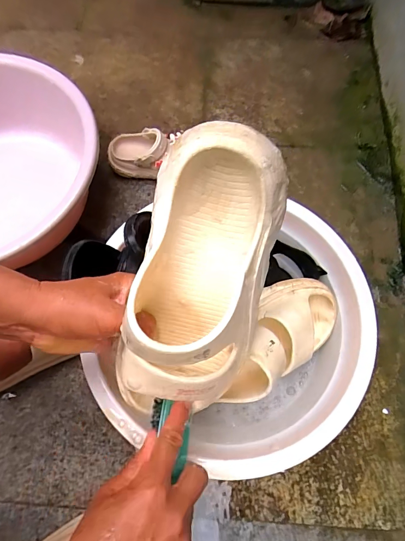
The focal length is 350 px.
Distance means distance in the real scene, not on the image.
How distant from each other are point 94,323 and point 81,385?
27.6cm

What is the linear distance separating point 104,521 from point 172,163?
10.49 inches

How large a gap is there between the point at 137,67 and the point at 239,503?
791 mm

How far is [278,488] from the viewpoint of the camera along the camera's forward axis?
18.37 inches

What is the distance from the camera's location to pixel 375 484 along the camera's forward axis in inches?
18.29

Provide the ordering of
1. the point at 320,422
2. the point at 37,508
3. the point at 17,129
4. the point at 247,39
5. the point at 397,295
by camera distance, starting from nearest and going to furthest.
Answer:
the point at 320,422 < the point at 37,508 < the point at 397,295 < the point at 17,129 < the point at 247,39

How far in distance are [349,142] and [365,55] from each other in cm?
22.8

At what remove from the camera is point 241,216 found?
0.919ft

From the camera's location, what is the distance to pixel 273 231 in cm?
27.0

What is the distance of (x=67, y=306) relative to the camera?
0.287 m

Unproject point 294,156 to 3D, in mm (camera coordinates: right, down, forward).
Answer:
(169, -210, 644)

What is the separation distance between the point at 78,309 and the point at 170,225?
102 millimetres

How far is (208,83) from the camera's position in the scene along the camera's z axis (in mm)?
742

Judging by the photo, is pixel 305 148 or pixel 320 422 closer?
pixel 320 422

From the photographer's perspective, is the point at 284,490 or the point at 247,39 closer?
the point at 284,490

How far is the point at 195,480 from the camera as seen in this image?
12.06 inches

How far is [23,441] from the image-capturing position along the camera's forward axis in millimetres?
489

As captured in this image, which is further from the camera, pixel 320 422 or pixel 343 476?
pixel 343 476

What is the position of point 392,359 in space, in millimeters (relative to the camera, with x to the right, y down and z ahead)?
(281, 131, 519)

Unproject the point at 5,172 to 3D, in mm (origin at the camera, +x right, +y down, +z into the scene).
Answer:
(-372, -185, 661)

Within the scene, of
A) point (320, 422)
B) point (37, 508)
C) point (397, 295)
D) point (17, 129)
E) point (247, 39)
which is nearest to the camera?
point (320, 422)

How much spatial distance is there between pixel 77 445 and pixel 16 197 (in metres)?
0.463

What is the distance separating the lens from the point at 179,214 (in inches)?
10.95
